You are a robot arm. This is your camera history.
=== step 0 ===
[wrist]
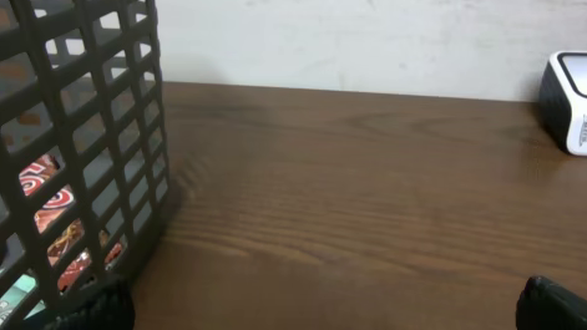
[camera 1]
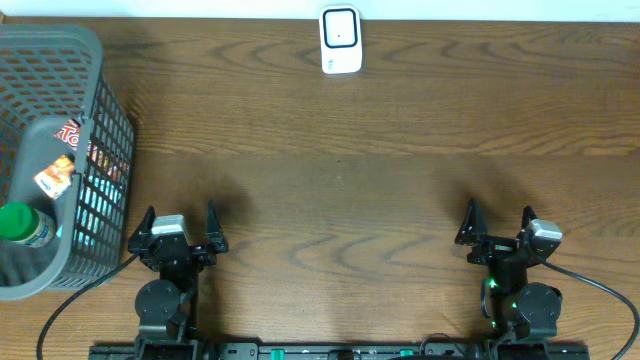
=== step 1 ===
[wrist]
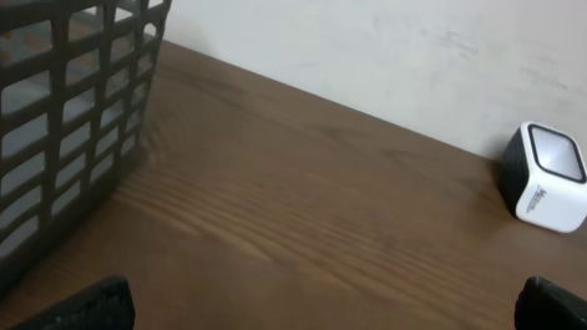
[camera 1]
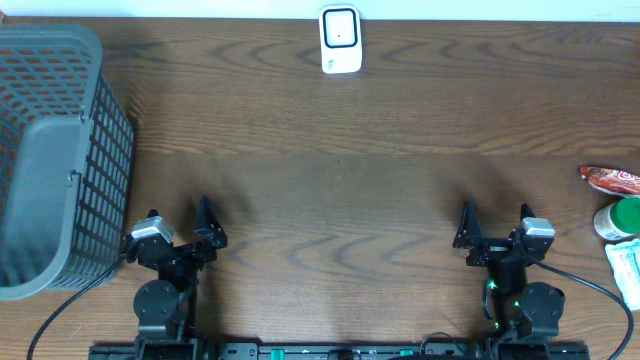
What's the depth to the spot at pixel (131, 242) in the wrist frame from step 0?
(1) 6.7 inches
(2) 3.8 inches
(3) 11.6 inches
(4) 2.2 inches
3

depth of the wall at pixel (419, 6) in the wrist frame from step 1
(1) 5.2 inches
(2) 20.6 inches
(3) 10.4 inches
2

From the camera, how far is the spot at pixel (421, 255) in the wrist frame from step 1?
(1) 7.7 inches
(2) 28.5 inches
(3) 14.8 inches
3

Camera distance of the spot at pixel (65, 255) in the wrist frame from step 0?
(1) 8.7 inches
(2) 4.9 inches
1

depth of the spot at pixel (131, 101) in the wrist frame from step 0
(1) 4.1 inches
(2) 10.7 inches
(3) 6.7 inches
2

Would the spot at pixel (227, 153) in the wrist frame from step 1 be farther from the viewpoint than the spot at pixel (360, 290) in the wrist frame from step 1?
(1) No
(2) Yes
2

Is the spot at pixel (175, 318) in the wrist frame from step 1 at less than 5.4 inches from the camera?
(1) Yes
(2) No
2

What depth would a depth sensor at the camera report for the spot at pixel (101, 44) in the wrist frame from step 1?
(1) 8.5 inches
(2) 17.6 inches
1

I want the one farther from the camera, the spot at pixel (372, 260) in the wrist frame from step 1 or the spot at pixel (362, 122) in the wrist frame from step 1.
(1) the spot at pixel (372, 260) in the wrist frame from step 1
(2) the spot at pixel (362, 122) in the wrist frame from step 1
2

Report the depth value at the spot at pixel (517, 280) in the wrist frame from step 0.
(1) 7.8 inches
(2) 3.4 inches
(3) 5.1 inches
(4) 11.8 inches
4

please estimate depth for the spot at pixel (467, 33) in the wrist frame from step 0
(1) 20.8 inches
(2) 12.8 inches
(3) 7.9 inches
1

